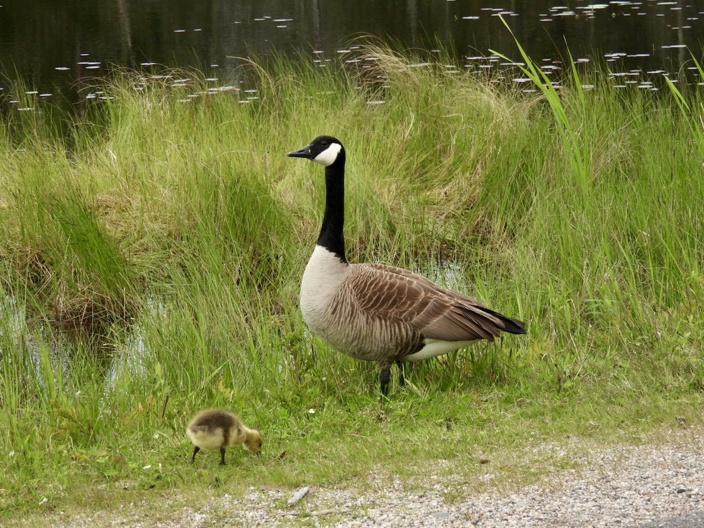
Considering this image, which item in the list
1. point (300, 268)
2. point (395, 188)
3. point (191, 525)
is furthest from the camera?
point (395, 188)

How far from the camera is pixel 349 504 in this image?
751 centimetres

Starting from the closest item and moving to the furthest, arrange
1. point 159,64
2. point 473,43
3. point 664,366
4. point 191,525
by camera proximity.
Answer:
point 191,525 < point 664,366 < point 159,64 < point 473,43

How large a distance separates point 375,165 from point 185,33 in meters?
26.7

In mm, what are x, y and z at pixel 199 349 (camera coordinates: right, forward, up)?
(-1088, 12031, -608)

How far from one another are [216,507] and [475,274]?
721cm

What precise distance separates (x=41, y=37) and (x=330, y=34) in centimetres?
759

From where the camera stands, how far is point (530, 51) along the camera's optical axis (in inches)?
1463

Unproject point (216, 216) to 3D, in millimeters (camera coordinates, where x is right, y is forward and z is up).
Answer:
(-1326, 16500, 467)

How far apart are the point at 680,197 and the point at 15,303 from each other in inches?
232

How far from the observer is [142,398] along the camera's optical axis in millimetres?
10953

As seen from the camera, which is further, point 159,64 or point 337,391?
point 159,64

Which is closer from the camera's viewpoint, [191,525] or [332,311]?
[191,525]

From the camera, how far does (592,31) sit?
40969 millimetres

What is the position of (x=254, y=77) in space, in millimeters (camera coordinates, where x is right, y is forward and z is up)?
(-1690, 29422, 3253)

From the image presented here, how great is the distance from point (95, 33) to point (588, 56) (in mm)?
17239

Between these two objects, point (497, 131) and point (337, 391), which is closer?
point (337, 391)

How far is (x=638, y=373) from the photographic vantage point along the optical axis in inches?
403

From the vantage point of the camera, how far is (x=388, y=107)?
70.4 feet

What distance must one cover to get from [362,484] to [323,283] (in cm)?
277

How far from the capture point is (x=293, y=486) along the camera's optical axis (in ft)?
26.6

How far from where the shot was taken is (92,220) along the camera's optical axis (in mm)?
15625

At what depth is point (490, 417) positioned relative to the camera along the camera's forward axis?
381 inches
